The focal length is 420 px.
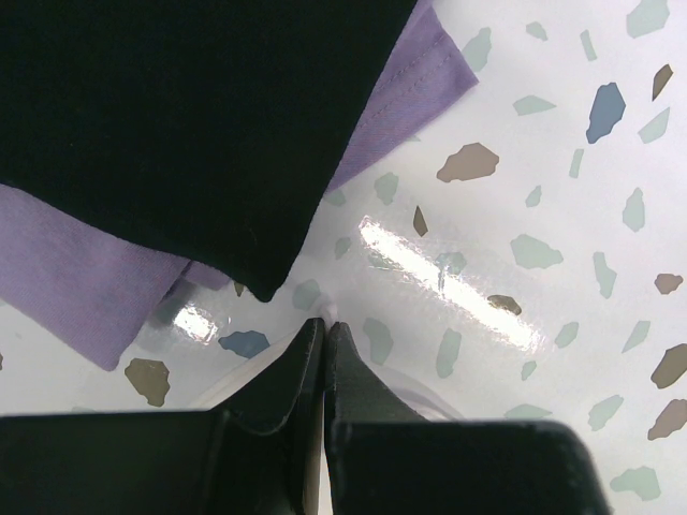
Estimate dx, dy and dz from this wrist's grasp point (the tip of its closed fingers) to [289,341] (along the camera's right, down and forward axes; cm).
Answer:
(-1.4, 0.5, 0.6)

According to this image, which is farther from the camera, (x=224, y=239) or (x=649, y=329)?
(x=649, y=329)

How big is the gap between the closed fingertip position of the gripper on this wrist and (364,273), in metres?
0.02

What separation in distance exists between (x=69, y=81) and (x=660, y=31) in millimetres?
198

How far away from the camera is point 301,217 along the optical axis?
13.8 cm

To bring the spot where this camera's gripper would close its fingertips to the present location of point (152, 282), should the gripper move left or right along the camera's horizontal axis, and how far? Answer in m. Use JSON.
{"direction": "left", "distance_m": 0.053}

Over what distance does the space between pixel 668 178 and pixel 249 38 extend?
158 millimetres

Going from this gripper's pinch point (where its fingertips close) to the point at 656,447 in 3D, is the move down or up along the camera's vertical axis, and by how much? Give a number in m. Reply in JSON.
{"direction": "down", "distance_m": 0.052}

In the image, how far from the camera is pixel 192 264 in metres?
0.14

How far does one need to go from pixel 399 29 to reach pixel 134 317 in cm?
12.7

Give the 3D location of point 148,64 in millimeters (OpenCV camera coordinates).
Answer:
(-62, -60, 127)

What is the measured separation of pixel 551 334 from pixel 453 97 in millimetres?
96

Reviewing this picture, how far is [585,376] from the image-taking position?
163 millimetres

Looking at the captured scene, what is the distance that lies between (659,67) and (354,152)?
11.5cm

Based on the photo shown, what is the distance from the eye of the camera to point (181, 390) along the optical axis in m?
0.15

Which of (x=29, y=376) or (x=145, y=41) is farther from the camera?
(x=29, y=376)

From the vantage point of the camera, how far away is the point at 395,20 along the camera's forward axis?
0.456 feet

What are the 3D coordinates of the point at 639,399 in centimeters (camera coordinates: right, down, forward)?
(11.6, 5.6, 16.6)

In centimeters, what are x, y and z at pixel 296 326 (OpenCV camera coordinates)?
(-2.0, 2.4, 15.4)

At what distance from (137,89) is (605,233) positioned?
0.17 metres

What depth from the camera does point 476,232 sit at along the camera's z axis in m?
0.15

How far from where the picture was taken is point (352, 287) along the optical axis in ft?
0.50

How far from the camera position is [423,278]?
0.15m

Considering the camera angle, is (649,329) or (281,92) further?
(649,329)

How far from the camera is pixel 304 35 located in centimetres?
13.1
